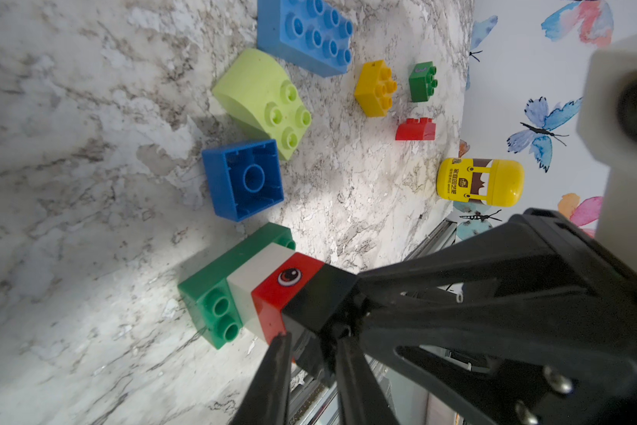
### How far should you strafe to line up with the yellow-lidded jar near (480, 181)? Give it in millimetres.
right: 282 millimetres

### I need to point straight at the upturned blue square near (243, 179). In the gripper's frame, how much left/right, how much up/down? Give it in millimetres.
left: 32 millimetres, then up: 39 millimetres

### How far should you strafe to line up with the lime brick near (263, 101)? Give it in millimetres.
left: 24 millimetres

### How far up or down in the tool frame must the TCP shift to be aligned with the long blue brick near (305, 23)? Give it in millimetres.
up: 105 millimetres

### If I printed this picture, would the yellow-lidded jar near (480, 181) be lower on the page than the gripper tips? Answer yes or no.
no

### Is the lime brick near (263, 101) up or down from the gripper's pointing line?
up

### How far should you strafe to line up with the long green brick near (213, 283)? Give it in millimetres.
left: 47 millimetres

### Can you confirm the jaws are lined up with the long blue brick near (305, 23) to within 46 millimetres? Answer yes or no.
no

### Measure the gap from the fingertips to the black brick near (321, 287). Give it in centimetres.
about 2.2 centimetres

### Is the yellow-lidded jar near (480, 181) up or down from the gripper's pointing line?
down

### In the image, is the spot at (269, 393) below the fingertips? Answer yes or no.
yes

